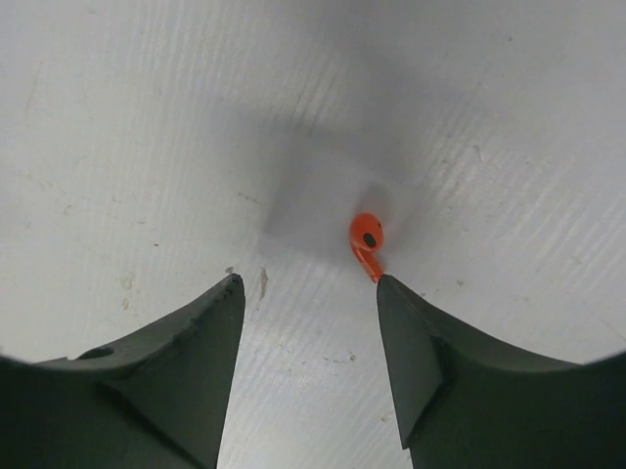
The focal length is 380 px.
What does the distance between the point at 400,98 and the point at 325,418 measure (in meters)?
0.164

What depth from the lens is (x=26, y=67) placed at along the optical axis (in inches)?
5.81

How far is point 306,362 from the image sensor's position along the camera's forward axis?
19.0 centimetres

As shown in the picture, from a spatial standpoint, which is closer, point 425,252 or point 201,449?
point 201,449

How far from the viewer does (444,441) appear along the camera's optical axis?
0.076 metres

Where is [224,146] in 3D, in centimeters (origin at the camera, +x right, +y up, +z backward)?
(-3.6, 3.6, -15.0)

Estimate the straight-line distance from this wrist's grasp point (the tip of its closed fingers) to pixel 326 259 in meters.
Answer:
0.019

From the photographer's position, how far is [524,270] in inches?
6.14

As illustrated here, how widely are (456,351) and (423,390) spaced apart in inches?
0.75

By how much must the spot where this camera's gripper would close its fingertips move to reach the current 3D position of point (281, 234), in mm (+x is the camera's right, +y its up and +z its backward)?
(-13, 19, -14)

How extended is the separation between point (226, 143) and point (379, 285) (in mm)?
83

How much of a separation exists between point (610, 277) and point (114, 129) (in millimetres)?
210

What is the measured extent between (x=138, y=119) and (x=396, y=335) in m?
0.127

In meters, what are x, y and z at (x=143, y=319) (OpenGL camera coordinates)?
(-0.087, -0.042, -0.192)

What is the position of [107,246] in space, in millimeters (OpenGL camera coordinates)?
(-97, -4, -176)

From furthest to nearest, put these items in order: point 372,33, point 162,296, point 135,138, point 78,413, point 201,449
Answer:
point 162,296, point 135,138, point 372,33, point 201,449, point 78,413

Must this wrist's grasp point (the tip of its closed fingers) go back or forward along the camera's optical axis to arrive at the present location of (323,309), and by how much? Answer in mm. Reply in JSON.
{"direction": "forward", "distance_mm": 26}

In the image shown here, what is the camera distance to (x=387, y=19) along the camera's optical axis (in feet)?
0.414

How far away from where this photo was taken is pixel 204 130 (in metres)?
0.149

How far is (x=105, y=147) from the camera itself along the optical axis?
0.157 meters

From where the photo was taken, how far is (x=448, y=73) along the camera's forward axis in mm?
130

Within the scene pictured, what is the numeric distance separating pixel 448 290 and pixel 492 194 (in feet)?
0.147

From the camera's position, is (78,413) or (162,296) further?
(162,296)

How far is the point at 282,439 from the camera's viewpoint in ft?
0.704

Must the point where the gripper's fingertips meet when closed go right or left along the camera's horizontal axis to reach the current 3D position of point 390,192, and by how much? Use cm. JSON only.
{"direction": "right", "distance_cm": 3.1}

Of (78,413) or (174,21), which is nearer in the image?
(78,413)

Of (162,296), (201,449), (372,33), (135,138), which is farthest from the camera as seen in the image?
(162,296)
